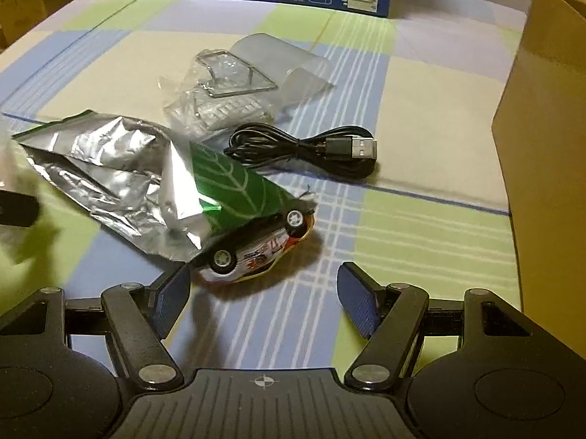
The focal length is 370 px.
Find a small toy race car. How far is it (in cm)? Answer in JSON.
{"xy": [249, 250], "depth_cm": 16.0}
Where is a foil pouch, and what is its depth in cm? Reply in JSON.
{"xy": [168, 193], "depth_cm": 17.5}
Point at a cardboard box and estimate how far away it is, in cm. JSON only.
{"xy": [574, 120], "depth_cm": 12.3}
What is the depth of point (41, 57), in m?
0.367
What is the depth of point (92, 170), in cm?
19.3
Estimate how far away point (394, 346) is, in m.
0.066
